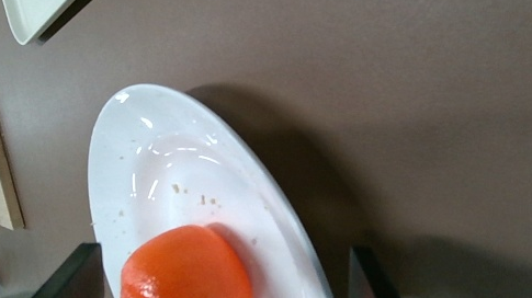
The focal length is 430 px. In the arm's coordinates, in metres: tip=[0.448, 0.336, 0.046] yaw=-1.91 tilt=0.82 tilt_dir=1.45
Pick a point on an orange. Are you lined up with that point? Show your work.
Orange: pixel (185, 285)
Where the gripper would land if lowered straight down: (314, 207)
Offset right in the picture: about -0.041 m
Offset up in the picture: about -0.040 m
Picture right, in the arm's axes = (cos(yaw), sin(yaw)) = (cos(-1.91), sin(-1.91)) = (-0.333, -0.943)
Picture up, in the arm's axes = (-sin(yaw), cos(yaw)) = (0.943, -0.333)
Move = offset right * picture right + offset up * picture up = -0.041 * (-0.333, -0.943) + (-0.040) * (0.943, -0.333) = (-0.024, 0.052) m
New position = tip + move = (0.448, 0.336) + (-0.024, 0.052) = (0.424, 0.388) m
Distance to move = sqrt((-0.024)^2 + 0.052^2) = 0.057 m
Lined up (within 0.02 m)? 0.057 >= 0.02, so no
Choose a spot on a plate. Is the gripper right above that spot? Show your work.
Plate: pixel (169, 165)
Where the gripper would land if lowered straight down: (314, 207)
Offset right in the picture: about -0.108 m
Offset up in the picture: about -0.009 m, ignoring height (the point only appears above the landing spot because of the viewpoint)
Picture right, in the arm's axes = (cos(yaw), sin(yaw)) = (cos(-1.91), sin(-1.91)) = (-0.333, -0.943)
Picture up, in the arm's axes = (-sin(yaw), cos(yaw)) = (0.943, -0.333)
Move = offset right * picture right + offset up * picture up = -0.108 * (-0.333, -0.943) + (-0.009) * (0.943, -0.333) = (0.027, 0.105) m
New position = tip + move = (0.448, 0.336) + (0.027, 0.105) = (0.475, 0.441) m
Distance to move = sqrt(0.027^2 + 0.105^2) = 0.108 m
Lined up (within 0.02 m)? 0.108 >= 0.02, so no
